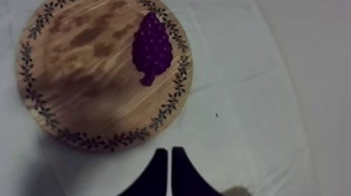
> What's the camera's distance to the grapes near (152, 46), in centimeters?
36.4 centimeters
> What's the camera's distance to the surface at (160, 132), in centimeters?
38.3 centimeters
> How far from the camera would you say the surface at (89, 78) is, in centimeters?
36.2 centimeters
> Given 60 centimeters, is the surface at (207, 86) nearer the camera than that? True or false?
True
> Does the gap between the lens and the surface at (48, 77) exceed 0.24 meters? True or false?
True
